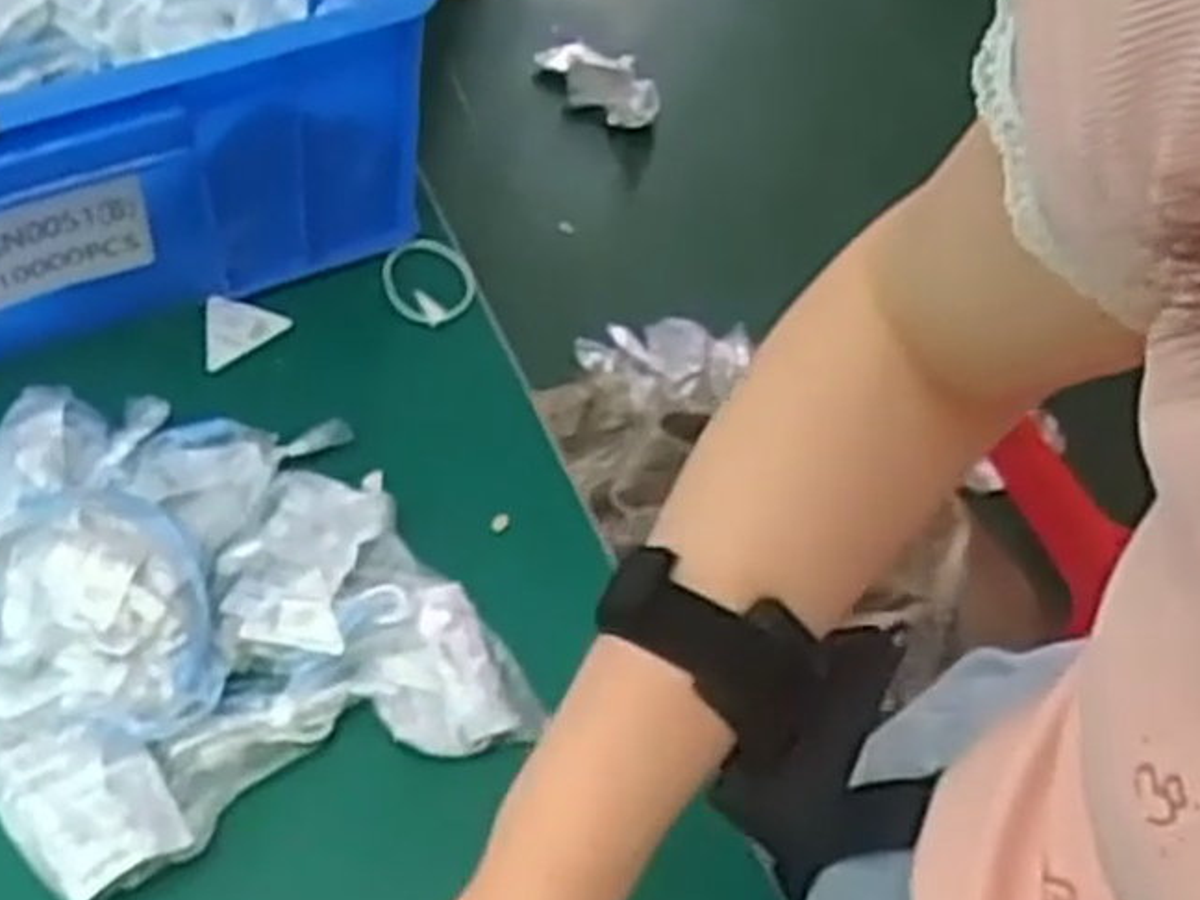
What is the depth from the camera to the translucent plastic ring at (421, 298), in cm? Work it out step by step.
Opposite edges: (381, 282), (477, 282)
Physical span across the view ~ 4.7 cm
Apparent span = 477 - 381 = 96 px
Focal length ~ 1440 px
Distance from the camera = focal length * physical span / apparent span = 1440 * 4.7 / 96 = 70.5 cm
